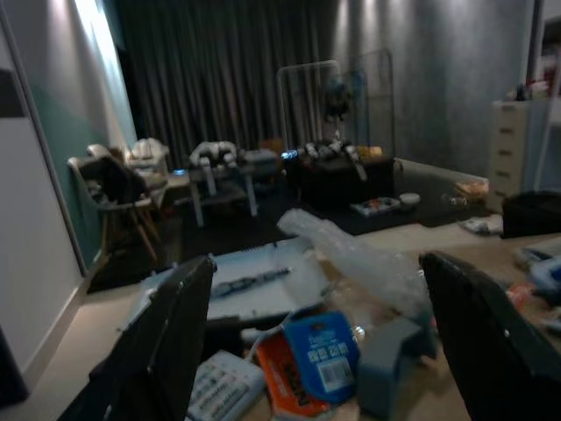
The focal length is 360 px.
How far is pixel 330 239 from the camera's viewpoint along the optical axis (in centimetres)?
46.3

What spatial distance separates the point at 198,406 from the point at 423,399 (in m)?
0.206

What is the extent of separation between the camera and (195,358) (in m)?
0.093

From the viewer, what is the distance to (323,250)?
46.8 cm

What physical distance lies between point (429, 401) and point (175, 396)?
0.322 metres

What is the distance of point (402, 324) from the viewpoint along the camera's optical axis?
0.362 m

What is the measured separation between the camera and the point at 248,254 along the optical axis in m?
0.628

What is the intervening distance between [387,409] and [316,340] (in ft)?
0.293

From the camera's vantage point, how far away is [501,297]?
79mm

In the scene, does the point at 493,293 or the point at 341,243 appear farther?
the point at 341,243

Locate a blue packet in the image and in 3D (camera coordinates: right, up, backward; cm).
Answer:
(318, 347), at (3.3, -13.9, -36.0)

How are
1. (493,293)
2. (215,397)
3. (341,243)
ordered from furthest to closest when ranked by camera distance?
(341,243)
(215,397)
(493,293)

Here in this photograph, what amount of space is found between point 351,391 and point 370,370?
0.140ft

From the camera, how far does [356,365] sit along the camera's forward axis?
35.5cm

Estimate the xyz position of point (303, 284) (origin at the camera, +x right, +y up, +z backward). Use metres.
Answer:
(0.026, -0.108, -0.518)

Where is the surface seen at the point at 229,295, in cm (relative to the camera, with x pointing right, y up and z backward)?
(-8.4, -12.6, -53.1)

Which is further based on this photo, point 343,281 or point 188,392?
point 343,281

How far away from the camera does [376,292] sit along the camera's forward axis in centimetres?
39.6
